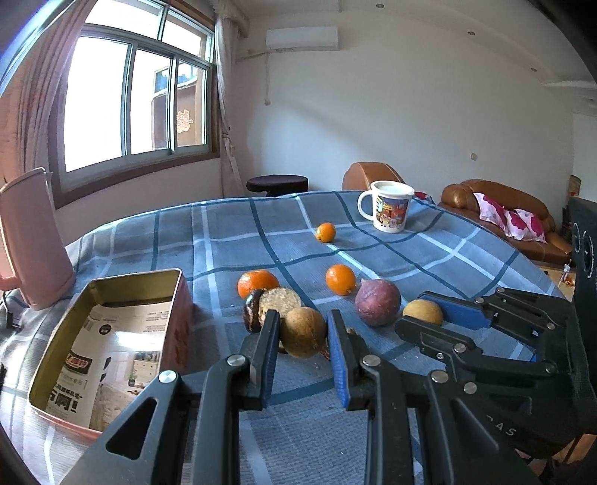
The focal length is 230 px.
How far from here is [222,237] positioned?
405 mm

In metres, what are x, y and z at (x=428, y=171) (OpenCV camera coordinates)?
(1.484, -1.003, 2.239)

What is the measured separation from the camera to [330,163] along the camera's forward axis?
2.41 m

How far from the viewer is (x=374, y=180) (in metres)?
1.33

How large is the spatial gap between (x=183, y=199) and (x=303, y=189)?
3.715 ft

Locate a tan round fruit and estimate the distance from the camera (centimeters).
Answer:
(303, 331), 10.8 centimeters

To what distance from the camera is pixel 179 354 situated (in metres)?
0.16

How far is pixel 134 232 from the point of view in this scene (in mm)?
365

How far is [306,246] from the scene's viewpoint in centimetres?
39.4

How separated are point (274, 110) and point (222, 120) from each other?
0.59m

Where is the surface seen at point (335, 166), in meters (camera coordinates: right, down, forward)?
(0.389, -1.020, 2.424)

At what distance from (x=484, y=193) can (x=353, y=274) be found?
8.694 ft

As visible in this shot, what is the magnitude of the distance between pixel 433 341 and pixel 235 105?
9.463ft

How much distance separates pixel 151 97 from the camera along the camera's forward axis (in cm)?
112.9

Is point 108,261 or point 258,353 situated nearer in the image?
point 258,353

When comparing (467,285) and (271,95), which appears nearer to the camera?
(467,285)

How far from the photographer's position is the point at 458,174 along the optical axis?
217.1 cm

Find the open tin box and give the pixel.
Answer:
(108, 347)

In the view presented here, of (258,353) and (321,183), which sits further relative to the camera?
(321,183)
